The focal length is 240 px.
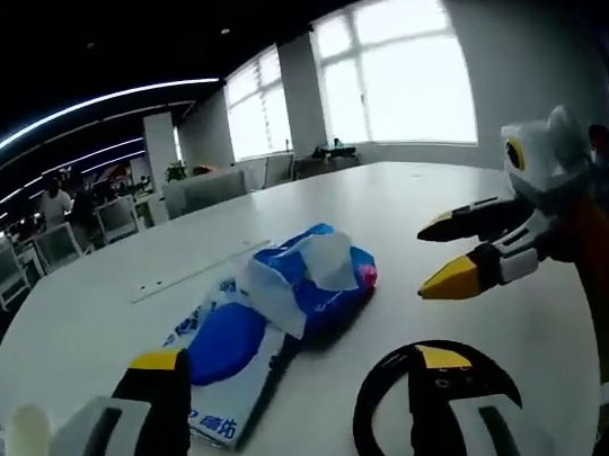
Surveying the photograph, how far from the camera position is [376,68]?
185.5cm

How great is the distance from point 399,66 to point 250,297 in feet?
7.604

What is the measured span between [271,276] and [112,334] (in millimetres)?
259

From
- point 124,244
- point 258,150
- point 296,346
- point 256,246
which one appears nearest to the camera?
point 296,346

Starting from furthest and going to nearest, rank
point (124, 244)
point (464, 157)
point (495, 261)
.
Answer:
1. point (464, 157)
2. point (124, 244)
3. point (495, 261)

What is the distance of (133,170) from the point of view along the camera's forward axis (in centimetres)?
418.0

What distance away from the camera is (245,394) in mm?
144

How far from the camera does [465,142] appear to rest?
1533mm

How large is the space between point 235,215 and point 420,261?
1.881 ft

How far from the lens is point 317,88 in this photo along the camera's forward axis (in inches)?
93.70

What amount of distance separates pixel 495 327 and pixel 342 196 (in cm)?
64.5

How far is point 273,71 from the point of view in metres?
2.786

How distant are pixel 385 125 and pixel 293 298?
2285mm

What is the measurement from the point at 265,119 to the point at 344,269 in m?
3.454

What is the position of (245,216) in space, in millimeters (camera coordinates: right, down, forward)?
(-177, -34, 700)

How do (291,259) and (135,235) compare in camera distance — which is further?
(135,235)

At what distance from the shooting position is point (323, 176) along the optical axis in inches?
52.39

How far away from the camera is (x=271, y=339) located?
0.649 ft

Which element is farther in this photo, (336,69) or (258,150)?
(258,150)

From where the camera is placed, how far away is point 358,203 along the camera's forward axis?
664mm

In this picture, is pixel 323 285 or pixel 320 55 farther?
pixel 320 55

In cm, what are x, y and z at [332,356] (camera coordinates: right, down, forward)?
(2.4, 11.4, 18.9)

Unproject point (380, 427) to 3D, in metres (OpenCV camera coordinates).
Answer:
(0.052, 0.136, 0.114)
